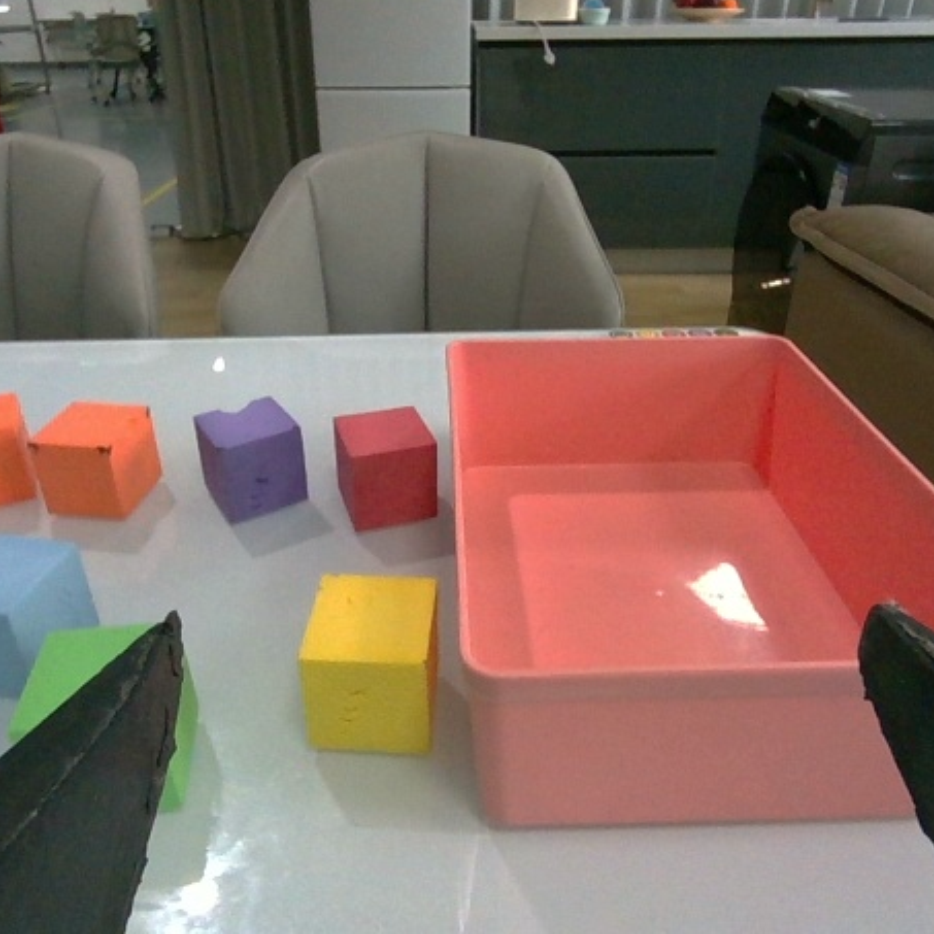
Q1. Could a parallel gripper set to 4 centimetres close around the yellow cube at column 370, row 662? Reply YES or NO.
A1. NO.

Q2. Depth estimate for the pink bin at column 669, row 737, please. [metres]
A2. Approx. 0.329 metres.

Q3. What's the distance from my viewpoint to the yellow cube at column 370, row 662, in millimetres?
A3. Approx. 373 millimetres.

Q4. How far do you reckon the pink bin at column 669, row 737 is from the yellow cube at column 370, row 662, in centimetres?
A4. Approx. 13.2 centimetres.

